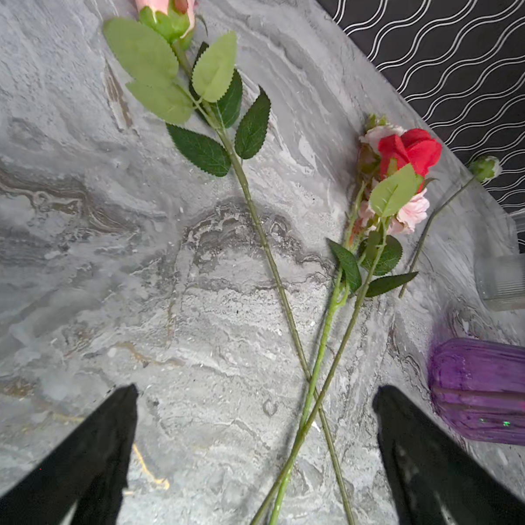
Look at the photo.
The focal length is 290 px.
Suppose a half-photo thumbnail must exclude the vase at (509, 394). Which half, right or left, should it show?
Left

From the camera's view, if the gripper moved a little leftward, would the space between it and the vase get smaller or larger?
Larger

